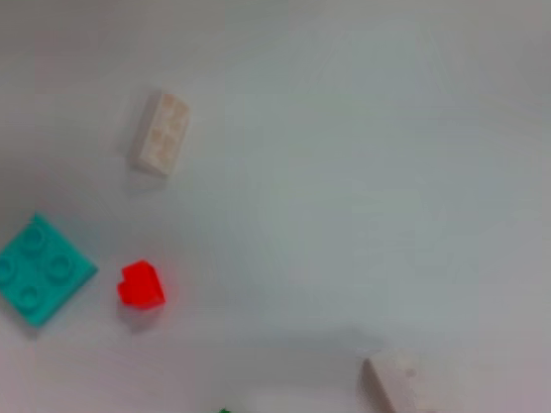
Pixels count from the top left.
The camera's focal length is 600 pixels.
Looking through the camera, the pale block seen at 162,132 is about 24.8 cm away.
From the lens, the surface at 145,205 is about 25.1 cm away.
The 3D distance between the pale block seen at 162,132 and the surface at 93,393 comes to 10.6 cm.
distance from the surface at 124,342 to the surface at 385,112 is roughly 14.2 cm
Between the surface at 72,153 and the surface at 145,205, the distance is 3.9 cm.
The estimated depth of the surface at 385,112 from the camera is 25.7 cm.
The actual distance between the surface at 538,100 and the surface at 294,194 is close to 11.0 cm.
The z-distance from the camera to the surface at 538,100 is 25.5 cm.
